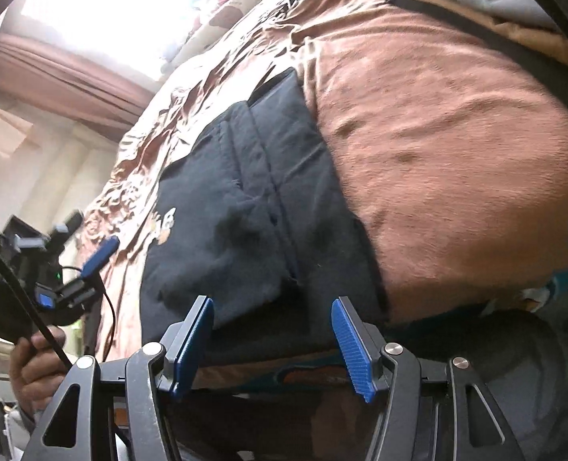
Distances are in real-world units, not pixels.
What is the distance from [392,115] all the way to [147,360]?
8.20 inches

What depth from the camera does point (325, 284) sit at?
0.158 m

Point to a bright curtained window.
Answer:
(95,4)

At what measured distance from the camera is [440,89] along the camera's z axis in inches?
5.51

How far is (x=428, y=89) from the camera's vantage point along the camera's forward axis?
148 millimetres

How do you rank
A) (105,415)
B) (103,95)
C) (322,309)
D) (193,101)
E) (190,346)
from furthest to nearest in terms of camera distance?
(103,95)
(193,101)
(322,309)
(190,346)
(105,415)

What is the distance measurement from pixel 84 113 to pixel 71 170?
432mm

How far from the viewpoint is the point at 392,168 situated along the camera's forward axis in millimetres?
151

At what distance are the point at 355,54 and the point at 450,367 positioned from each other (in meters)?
0.310

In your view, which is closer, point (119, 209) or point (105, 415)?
point (105, 415)

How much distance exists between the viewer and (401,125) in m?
0.156

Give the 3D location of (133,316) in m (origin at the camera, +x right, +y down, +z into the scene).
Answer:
(-0.335, 0.193, 0.472)

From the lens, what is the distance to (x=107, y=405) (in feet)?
0.163

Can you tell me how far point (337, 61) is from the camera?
0.264 metres

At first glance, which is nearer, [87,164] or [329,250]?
[329,250]

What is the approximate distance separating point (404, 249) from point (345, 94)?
6.88 inches

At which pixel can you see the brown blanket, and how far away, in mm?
[454, 148], 120 mm

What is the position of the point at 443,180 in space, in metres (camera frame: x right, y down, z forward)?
(0.090, -0.029, 0.120)

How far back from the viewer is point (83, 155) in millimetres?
1385
